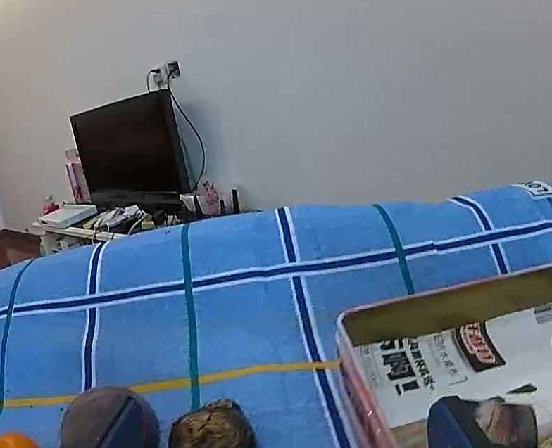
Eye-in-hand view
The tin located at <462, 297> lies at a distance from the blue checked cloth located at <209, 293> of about 17.3 cm.
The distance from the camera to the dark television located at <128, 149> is 186.9 cm.
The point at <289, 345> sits 27.4 cm from the camera.
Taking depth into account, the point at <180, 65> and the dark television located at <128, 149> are 44.8 cm apart.
